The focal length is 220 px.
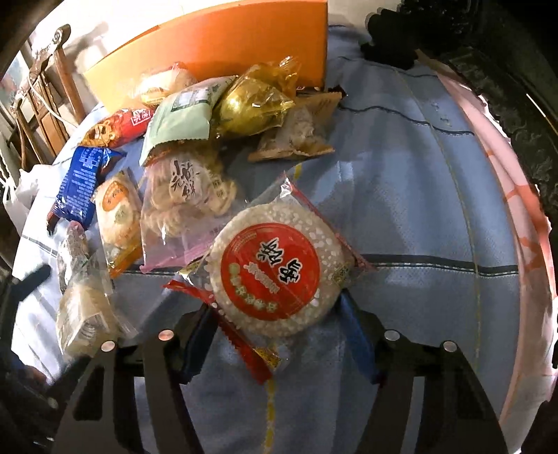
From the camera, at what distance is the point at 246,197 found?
5.64 inches

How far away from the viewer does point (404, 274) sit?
0.119m

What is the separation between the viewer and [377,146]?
163mm

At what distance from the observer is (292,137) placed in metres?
0.141

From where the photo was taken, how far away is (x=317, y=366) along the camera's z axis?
102 millimetres

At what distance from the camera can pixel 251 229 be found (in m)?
0.098

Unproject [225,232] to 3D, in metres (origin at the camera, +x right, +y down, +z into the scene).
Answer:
(-0.026, -0.002, 0.098)

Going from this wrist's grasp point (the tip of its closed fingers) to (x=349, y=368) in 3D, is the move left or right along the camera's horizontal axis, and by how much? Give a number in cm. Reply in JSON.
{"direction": "right", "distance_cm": 3.7}

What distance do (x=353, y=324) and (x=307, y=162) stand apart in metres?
0.121

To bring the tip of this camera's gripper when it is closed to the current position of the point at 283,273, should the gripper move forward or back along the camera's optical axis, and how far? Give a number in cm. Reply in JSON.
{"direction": "back", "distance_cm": 3.6}

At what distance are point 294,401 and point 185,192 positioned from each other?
0.472ft

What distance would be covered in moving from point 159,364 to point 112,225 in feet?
0.403

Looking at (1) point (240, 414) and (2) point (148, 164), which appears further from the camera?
(2) point (148, 164)

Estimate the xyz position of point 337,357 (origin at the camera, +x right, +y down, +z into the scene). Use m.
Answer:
(0.032, 0.066, 0.103)

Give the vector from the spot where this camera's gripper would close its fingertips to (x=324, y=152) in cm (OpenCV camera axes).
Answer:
(3.1, -9.9, 1.9)

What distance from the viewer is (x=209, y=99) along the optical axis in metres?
0.122

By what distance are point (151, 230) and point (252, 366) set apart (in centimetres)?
10.2

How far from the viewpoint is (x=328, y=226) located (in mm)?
102

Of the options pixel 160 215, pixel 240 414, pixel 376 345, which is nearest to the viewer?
pixel 376 345

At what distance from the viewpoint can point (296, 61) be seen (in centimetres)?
15.5

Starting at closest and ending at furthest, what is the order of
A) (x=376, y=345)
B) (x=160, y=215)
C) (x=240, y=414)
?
(x=376, y=345) < (x=240, y=414) < (x=160, y=215)

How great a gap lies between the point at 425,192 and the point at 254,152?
14.0cm

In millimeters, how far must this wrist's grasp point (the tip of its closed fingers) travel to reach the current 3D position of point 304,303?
40

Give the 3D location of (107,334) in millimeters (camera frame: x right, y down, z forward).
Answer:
(-125, 70, 106)

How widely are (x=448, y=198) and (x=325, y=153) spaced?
111 millimetres

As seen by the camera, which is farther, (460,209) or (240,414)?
(460,209)

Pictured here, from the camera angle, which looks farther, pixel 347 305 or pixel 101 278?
pixel 101 278
